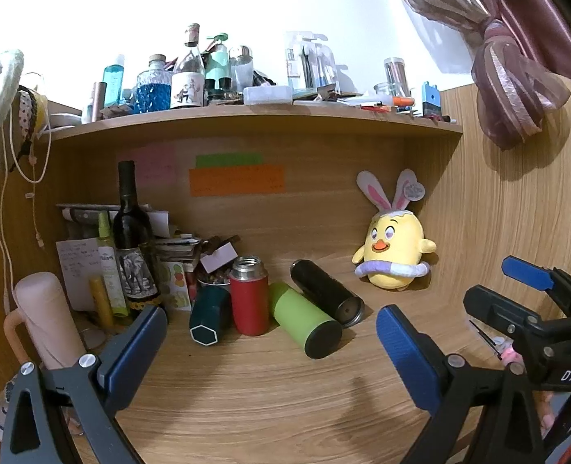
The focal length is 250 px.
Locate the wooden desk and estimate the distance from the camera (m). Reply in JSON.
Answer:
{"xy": [252, 401], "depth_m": 0.258}

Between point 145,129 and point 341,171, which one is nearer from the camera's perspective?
point 145,129

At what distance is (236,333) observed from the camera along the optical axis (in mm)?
400

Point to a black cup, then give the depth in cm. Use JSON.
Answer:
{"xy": [326, 294], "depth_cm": 43.3}

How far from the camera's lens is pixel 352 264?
0.632 meters

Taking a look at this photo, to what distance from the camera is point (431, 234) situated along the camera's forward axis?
20.20 inches

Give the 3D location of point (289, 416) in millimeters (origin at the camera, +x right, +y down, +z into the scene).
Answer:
(8, 214, 236)

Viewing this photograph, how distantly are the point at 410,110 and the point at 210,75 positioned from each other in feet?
1.221

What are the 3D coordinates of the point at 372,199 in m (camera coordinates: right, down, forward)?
(0.211, -0.080, 0.582)

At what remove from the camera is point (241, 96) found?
1.053 feet

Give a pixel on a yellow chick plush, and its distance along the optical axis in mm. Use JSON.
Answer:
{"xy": [393, 253], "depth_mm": 491}

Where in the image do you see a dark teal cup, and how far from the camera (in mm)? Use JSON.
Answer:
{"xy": [208, 317], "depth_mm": 358}

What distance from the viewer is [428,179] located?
50.7 cm

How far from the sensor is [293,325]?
35.6 centimetres

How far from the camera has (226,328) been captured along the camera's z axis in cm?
41.2

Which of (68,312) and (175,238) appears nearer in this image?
(68,312)

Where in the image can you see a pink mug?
(49, 319)

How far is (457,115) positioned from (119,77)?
659 mm

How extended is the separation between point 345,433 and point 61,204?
0.574 metres

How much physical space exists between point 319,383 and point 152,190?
0.499 meters

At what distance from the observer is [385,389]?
264 mm

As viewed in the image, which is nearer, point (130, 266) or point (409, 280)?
point (130, 266)

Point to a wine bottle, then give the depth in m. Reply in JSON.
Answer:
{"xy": [133, 241], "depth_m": 0.338}
